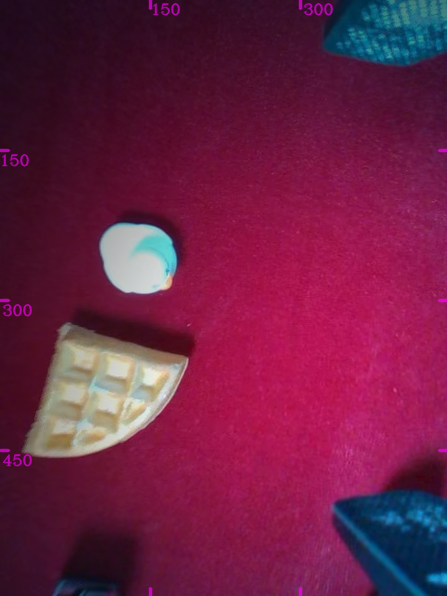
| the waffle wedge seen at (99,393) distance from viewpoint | 35.7 centimetres. |
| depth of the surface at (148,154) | 38.0 centimetres. |
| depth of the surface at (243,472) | 39.1 centimetres. |
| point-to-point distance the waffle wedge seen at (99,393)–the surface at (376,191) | 22.8 centimetres. |
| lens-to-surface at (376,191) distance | 38.4 centimetres. |
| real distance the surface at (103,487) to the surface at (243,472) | 9.7 centimetres. |
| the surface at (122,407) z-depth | 35.3 centimetres. |
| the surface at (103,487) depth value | 38.9 centimetres. |
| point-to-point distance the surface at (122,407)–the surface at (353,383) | 15.8 centimetres. |
